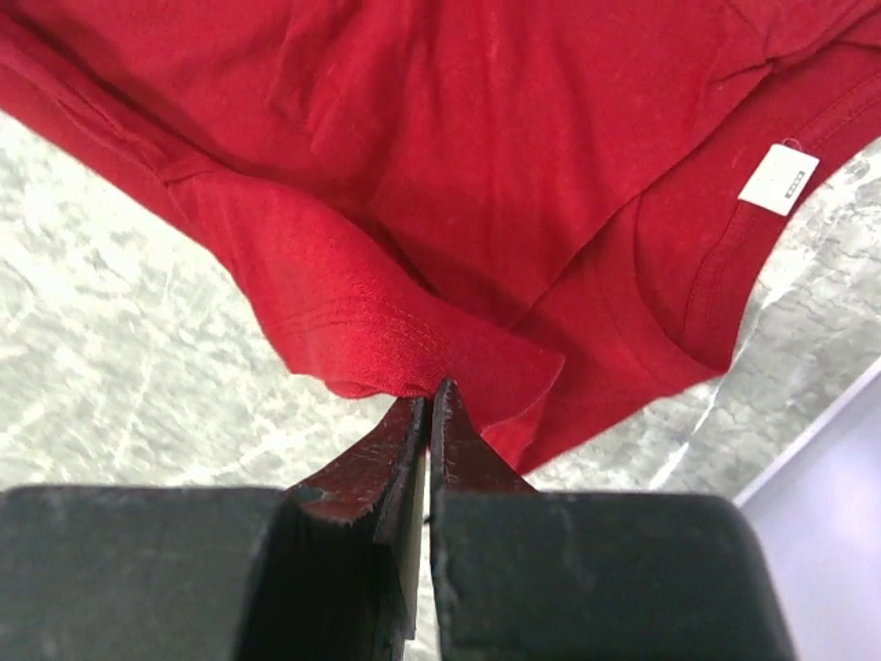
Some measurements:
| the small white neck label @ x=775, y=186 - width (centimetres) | 2 |
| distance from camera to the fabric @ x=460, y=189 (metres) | 0.26 |
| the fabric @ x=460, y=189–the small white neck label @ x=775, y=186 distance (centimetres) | 14 |
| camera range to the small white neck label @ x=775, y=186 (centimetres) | 23 |
